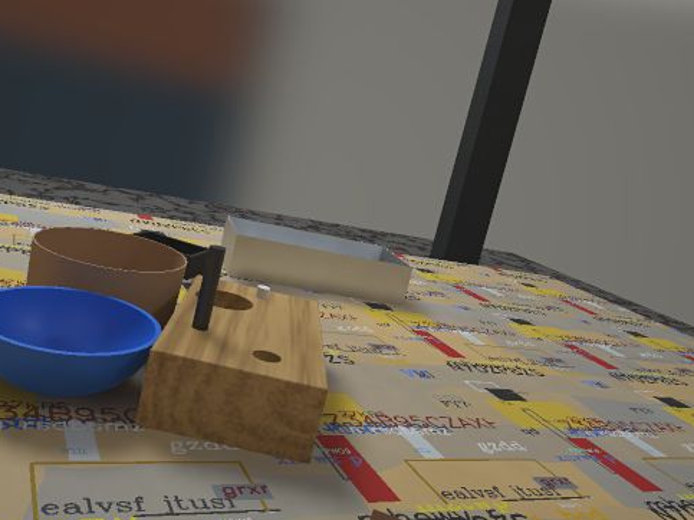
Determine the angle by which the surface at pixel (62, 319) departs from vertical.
32 degrees
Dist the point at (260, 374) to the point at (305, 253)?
0.33 metres
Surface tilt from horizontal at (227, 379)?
90 degrees
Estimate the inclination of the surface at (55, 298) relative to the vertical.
12 degrees
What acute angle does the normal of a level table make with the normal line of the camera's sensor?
79 degrees
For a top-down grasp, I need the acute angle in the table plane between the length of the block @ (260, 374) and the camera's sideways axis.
86 degrees
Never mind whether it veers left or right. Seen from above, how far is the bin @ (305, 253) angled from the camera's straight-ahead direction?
71 degrees
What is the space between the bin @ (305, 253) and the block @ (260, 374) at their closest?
0.17 metres
